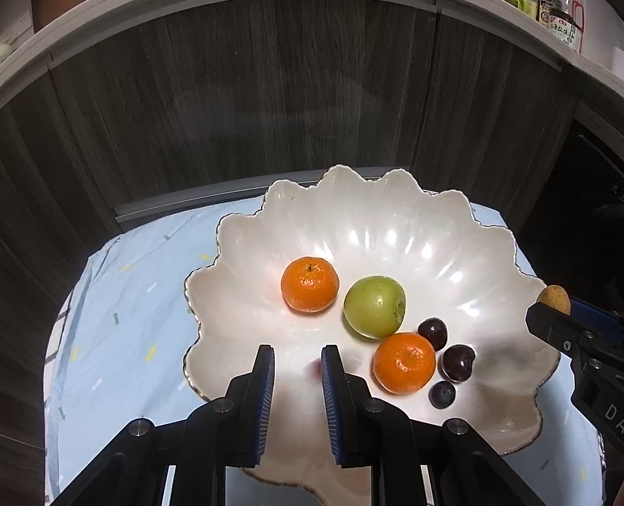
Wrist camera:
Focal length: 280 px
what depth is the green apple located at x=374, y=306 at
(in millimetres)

About 194 millimetres

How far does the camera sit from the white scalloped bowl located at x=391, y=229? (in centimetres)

About 27.6 centimetres

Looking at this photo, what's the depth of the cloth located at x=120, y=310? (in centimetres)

About 23.3 centimetres

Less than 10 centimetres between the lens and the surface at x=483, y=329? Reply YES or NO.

NO

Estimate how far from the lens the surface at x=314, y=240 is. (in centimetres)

About 26.8 centimetres

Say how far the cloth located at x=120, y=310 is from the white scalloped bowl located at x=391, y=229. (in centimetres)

About 29.3 centimetres

